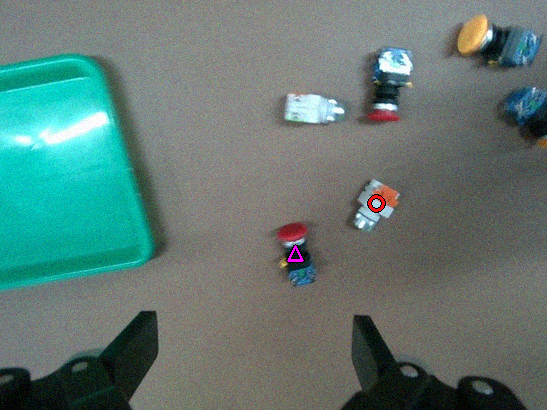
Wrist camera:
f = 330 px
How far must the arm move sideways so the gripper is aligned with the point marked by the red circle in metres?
Right by 0.13 metres
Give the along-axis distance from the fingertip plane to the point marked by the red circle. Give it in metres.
About 0.25 metres
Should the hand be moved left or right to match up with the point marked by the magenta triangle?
Right
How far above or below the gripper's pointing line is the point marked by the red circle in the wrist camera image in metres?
Up by 0.05 metres
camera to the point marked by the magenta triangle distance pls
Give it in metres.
About 0.42 metres
